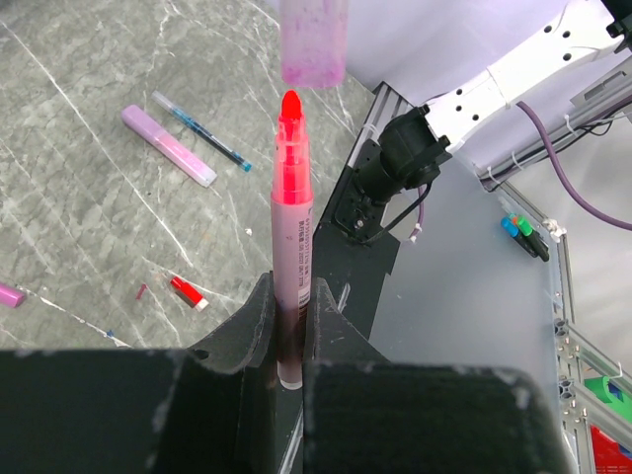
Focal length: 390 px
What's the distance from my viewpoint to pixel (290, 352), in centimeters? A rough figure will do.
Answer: 8 cm
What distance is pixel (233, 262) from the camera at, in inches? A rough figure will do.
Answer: 17 in
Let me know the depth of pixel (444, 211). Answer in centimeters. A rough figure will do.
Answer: 68 cm
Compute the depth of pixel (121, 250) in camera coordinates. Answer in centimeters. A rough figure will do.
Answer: 36 cm
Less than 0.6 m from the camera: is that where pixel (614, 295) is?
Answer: no
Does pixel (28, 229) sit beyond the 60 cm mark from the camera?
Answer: no
